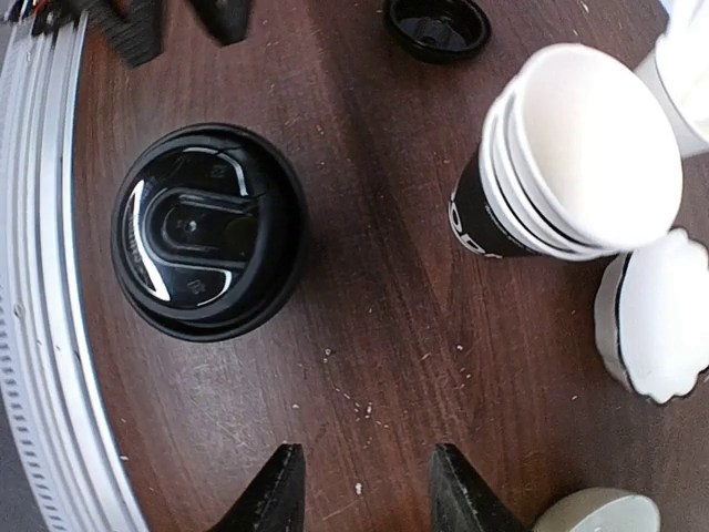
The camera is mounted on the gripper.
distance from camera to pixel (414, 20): 26.9cm.
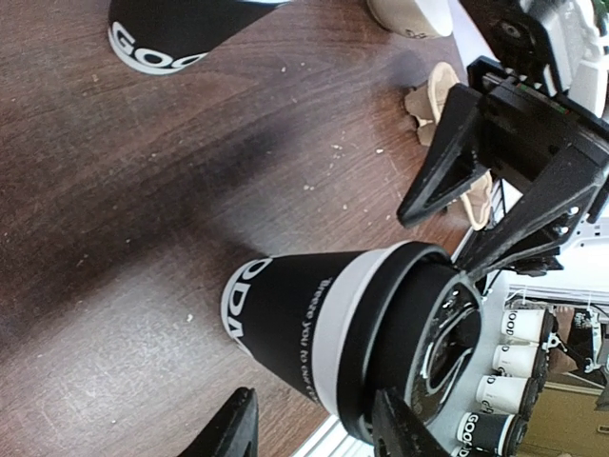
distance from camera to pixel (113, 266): 14.2cm.
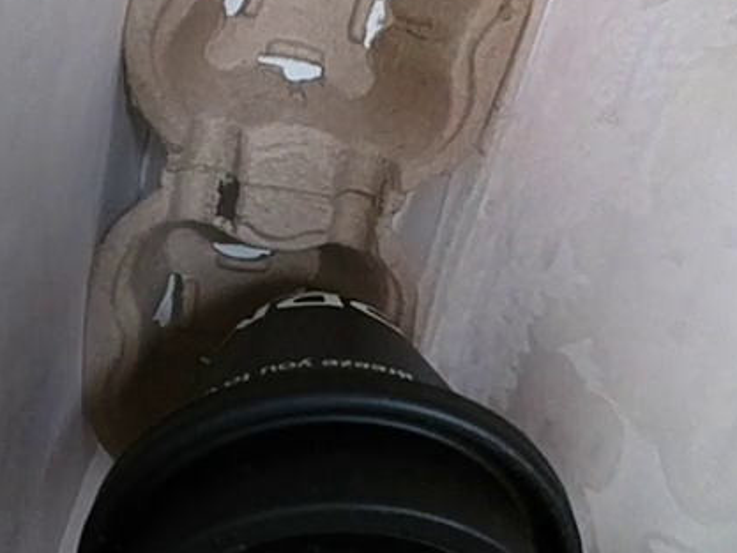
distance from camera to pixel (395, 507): 7.0cm.
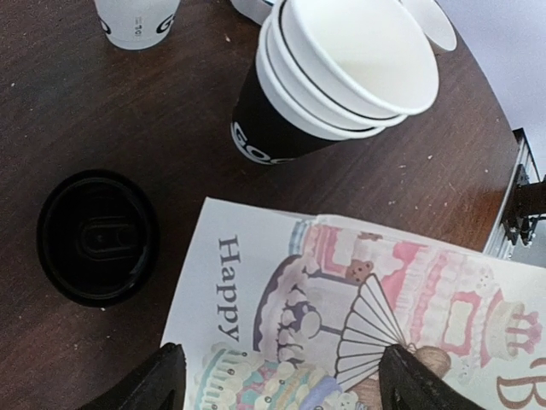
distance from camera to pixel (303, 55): 10.1cm.
